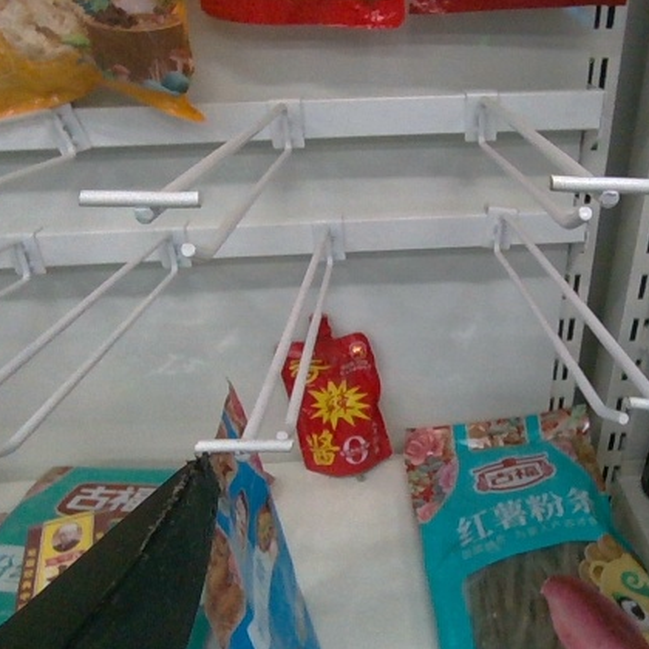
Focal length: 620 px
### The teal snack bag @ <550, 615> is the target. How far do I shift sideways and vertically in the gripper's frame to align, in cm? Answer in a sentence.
Aligning the claw with the teal snack bag @ <550, 615> in the tool frame takes 9.3 cm right and 33.2 cm down.

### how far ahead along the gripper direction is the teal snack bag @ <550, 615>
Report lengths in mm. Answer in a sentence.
Projected onto the approach axis, the distance from the fingertips to the teal snack bag @ <550, 615> comes to 215 mm.

